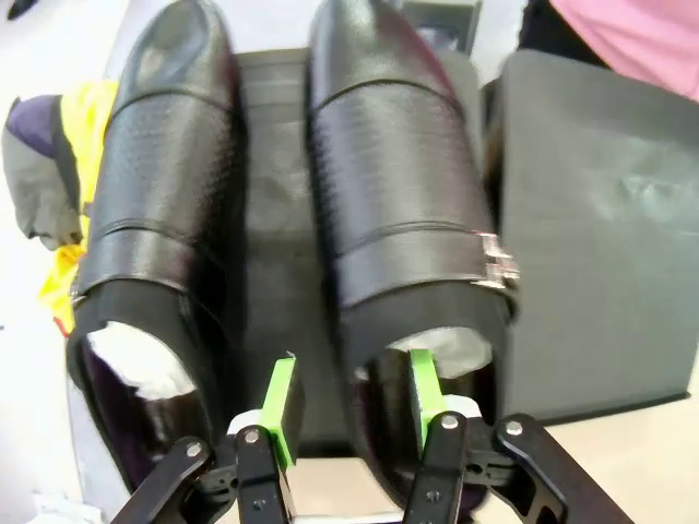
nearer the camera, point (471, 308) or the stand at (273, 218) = Point (471, 308)
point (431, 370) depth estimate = 130 millimeters
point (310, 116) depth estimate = 183 millimeters
